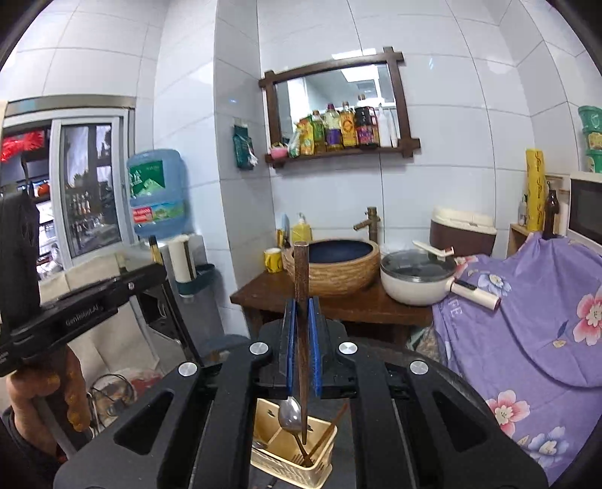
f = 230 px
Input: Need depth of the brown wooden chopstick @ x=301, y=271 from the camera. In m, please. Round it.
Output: 0.11 m
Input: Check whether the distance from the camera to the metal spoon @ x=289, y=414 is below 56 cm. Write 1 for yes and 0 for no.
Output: 1
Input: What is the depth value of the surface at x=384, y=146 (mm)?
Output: 893 mm
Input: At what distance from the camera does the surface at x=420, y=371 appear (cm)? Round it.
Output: 6 cm
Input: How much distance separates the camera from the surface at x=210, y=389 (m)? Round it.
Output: 0.06 m
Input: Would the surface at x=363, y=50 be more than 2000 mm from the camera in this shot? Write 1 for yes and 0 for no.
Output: 0
